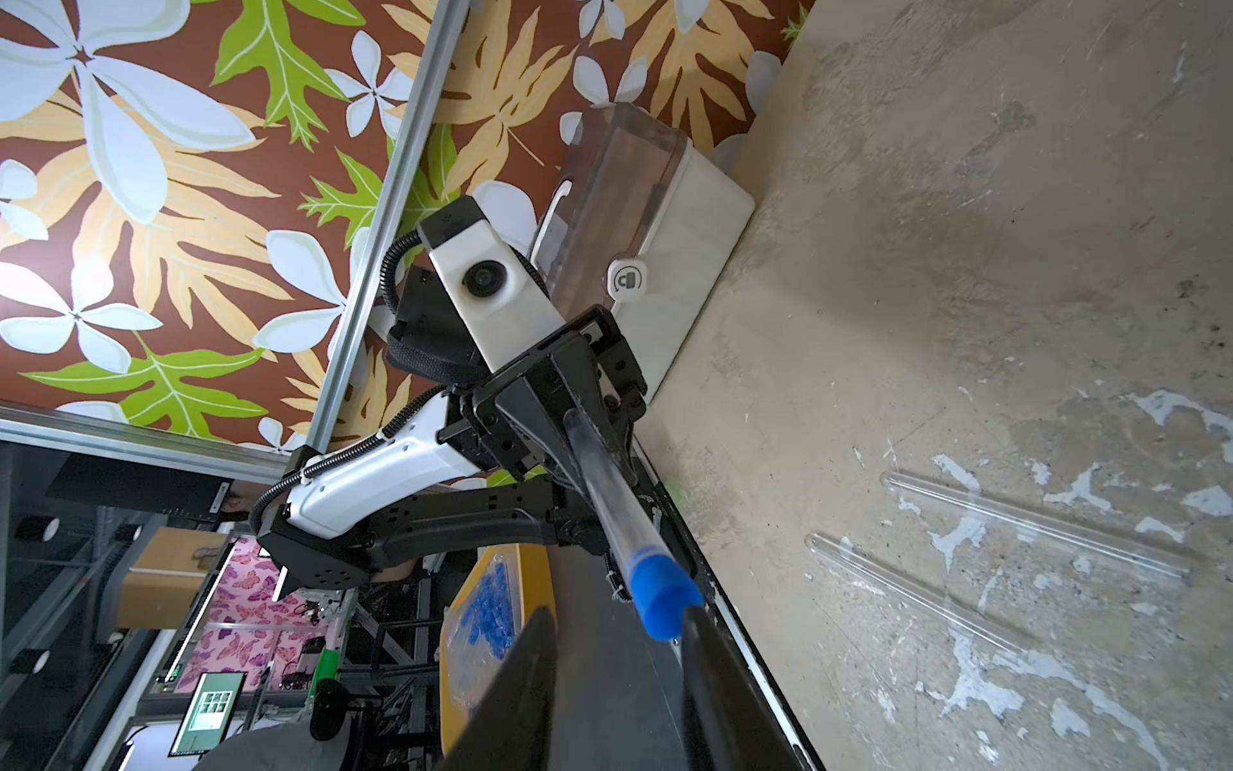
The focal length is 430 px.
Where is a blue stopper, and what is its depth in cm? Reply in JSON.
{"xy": [665, 592], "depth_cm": 10.8}
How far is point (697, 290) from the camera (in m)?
0.585
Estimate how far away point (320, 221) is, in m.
0.557
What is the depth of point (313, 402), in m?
0.652
